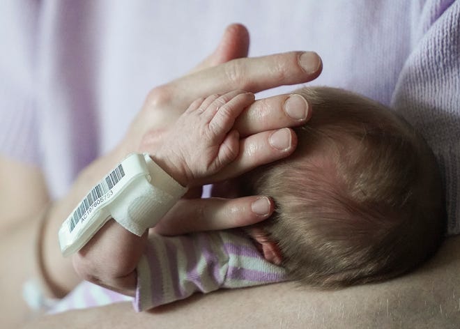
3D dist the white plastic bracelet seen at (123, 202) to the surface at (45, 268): 206 mm
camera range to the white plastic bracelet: 429 mm
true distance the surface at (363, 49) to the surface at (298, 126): 107 mm
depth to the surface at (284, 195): 439 mm
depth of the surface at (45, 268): 612 mm
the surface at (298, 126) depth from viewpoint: 443 mm
